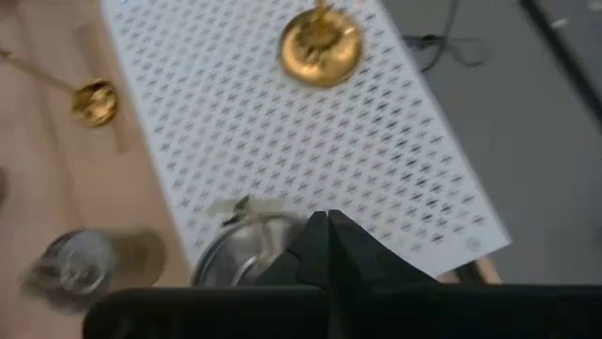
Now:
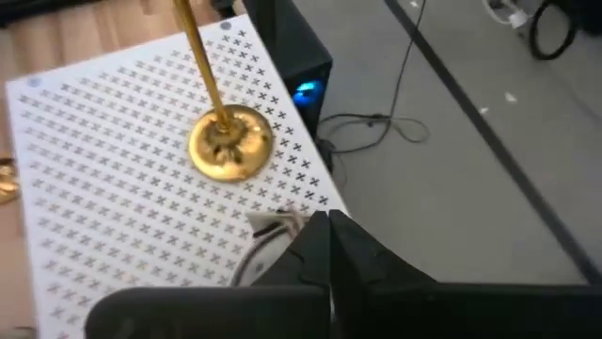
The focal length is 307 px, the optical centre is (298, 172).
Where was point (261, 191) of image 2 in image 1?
[353, 96]
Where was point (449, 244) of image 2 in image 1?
[501, 173]
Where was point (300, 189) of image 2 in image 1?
[391, 93]
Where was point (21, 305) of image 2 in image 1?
[132, 210]
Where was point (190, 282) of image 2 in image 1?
[293, 179]
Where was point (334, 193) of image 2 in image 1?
[425, 96]
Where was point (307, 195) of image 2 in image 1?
[398, 99]
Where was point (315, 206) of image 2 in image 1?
[407, 109]
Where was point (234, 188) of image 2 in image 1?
[327, 93]
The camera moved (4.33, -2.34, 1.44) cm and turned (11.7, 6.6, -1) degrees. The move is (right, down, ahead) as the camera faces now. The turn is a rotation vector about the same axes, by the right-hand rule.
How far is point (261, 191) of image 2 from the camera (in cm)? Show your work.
Same point in image 1: (353, 96)
Lens distortion: small
Without the rotation = (353, 96) rotated by (-11.7, -6.6, 1) degrees = (317, 161)
Parallax in x = 317 - 261 = 56 px
Pixels from centre = 317 - 298 = 19 px
Depth = (focal length × move right - pixels from centre × move ahead) / parallax = (307 × 4.33 - 19 × 1.44) / 56 = (1329.31 - 27.36) / 56 = 1301.95 / 56 = 23.2 cm
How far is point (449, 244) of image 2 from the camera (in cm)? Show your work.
Same point in image 1: (501, 173)
Lens distortion: small
Without the rotation = (501, 173) rotated by (-11.7, -6.6, 1) degrees = (457, 238)
Parallax in x = 457 - 449 = 8 px, too small to triangulate
Estimated depth ≈ 121.0 cm
